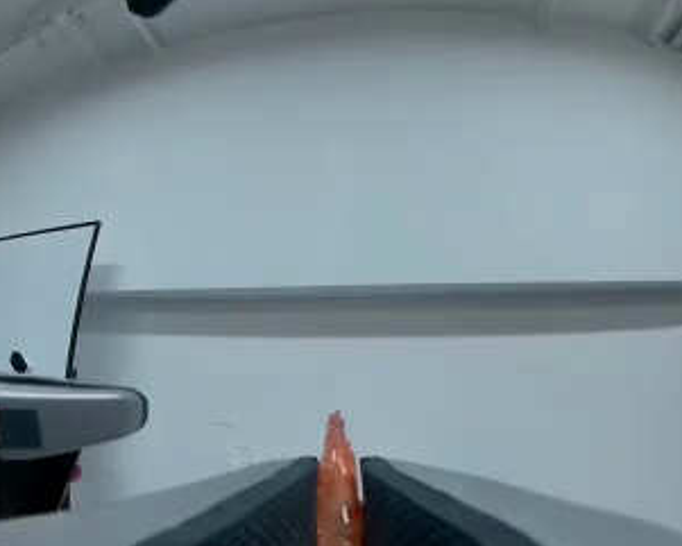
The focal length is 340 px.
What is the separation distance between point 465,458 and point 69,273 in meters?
1.624

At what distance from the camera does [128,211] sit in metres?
1.396

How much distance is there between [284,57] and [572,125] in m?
1.394

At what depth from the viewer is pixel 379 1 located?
161.9 centimetres

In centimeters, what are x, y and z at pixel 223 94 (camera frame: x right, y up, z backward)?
(-58.4, 90.0, -156.4)

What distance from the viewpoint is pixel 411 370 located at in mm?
1155

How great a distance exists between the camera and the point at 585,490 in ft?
2.998

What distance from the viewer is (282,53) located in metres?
1.613

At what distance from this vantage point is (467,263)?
1106 mm

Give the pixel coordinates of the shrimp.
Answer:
(336, 517)

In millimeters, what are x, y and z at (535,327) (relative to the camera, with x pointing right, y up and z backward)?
(710, -192, -1135)

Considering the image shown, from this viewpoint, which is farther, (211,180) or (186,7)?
(186,7)

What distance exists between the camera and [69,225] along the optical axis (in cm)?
121.6

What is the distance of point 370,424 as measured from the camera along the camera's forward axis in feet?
3.648

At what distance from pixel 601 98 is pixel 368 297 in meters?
1.437

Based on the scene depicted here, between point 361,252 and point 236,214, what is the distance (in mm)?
518

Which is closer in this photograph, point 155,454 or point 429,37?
point 155,454

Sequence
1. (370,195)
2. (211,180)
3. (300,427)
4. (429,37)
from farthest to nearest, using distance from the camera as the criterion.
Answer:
(429,37), (211,180), (370,195), (300,427)
